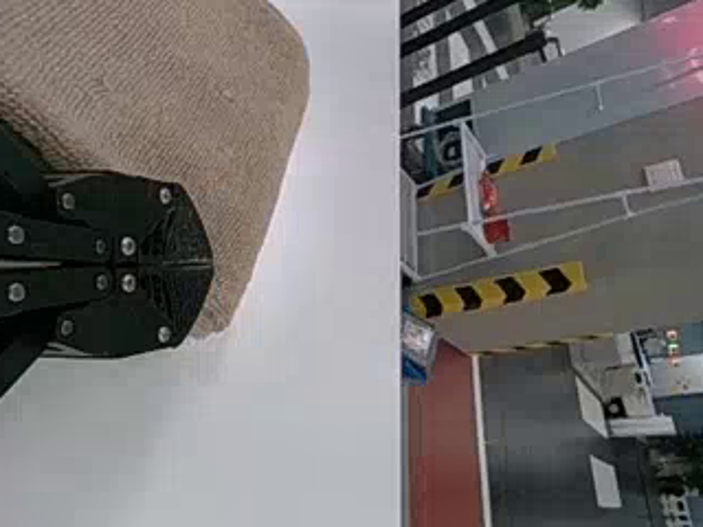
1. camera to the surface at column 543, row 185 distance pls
The depth is 83.2in.
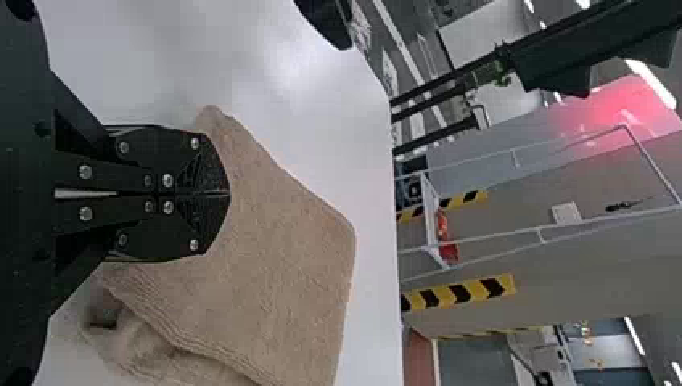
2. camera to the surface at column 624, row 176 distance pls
The depth is 74.4in.
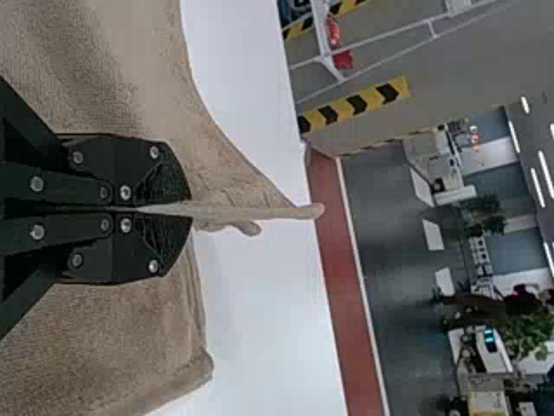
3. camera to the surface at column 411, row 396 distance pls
The depth is 136.6in.
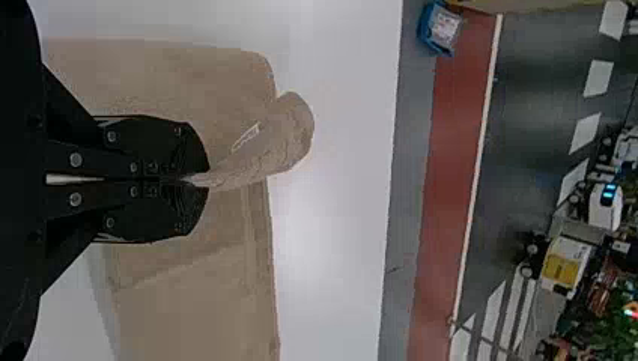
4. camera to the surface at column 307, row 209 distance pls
The depth is 18.1in.
